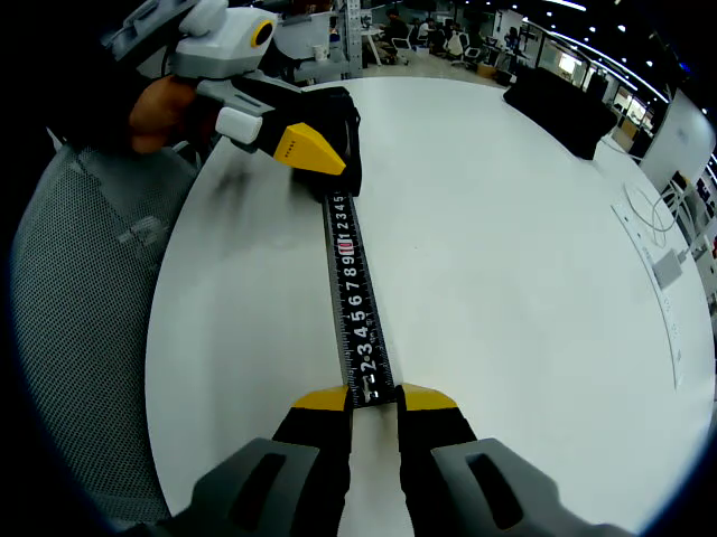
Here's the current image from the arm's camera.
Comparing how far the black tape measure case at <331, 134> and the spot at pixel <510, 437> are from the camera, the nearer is the spot at pixel <510, 437>.
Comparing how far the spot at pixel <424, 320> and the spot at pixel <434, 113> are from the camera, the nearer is the spot at pixel <424, 320>.
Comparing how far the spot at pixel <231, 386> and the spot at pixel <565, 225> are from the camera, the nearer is the spot at pixel <231, 386>.
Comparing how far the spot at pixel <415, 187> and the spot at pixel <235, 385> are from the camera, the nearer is the spot at pixel <235, 385>.
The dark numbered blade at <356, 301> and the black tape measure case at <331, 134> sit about 12.1 centimeters from each other.
